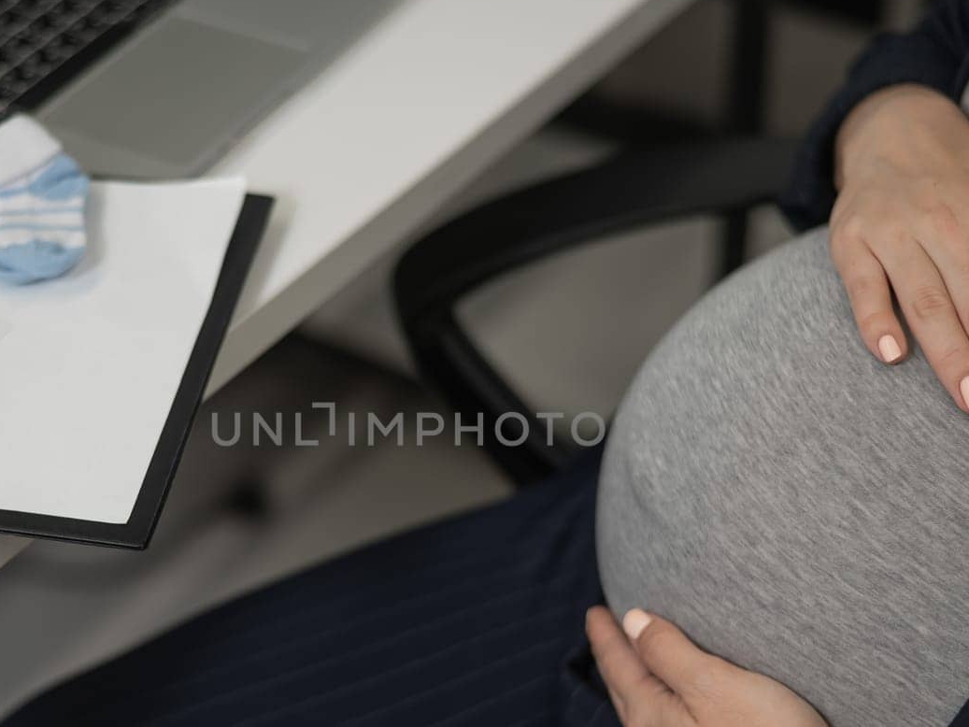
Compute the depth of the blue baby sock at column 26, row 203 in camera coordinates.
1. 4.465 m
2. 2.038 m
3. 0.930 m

3

